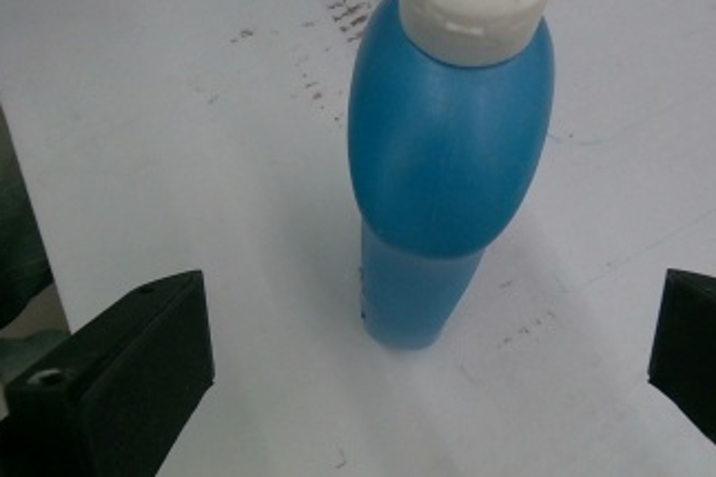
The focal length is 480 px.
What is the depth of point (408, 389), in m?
0.251
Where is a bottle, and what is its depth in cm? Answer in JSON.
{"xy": [440, 185], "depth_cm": 11.5}
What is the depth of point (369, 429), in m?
0.244
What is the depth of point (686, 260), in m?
0.280
